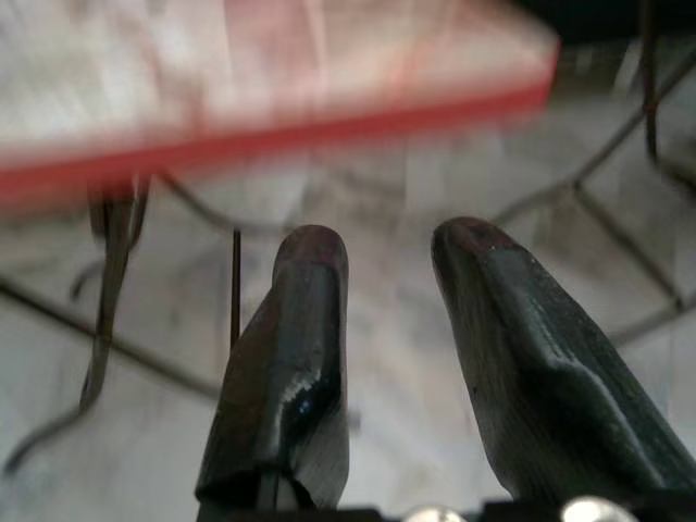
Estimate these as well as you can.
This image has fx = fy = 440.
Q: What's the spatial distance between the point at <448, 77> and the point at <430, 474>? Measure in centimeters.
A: 74.2
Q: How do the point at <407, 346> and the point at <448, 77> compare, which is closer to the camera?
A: point at <448, 77>
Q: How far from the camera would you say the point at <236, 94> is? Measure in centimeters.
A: 16.6
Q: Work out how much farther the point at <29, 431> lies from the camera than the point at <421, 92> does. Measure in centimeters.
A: 67.9
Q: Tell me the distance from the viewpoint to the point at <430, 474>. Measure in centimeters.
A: 74.9
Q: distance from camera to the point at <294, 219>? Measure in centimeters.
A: 126.6
